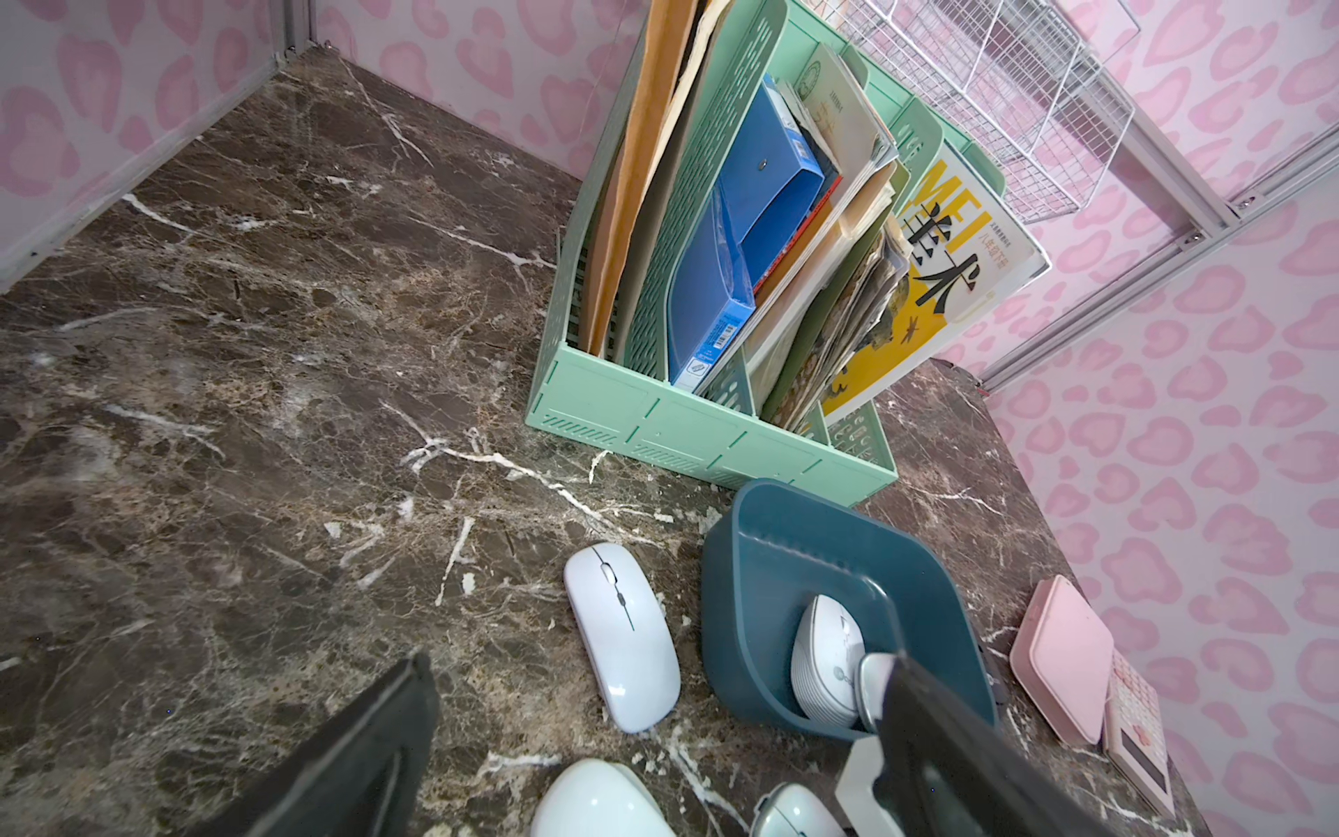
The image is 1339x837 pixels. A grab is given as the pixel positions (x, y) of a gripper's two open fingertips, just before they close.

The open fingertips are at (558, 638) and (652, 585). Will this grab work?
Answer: Yes

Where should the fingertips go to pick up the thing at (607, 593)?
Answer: [[540, 598], [655, 575]]

